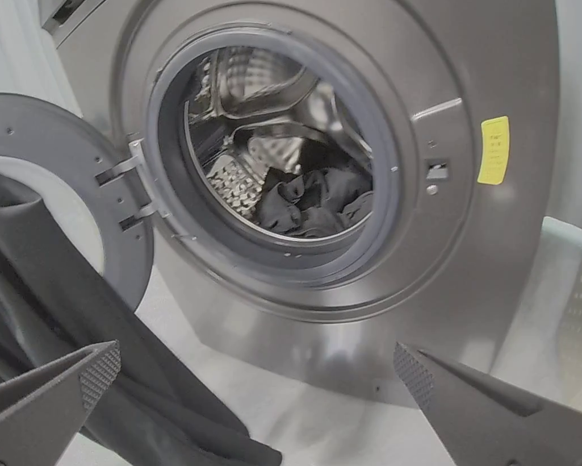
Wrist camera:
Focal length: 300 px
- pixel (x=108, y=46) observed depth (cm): 27.8
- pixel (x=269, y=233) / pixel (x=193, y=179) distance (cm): 14.8
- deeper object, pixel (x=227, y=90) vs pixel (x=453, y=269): pixel (x=227, y=90)
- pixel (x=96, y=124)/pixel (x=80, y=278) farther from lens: pixel (x=96, y=124)
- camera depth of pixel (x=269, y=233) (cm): 47.0
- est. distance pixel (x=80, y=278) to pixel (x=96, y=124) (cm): 32.3
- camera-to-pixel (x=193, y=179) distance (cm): 43.3
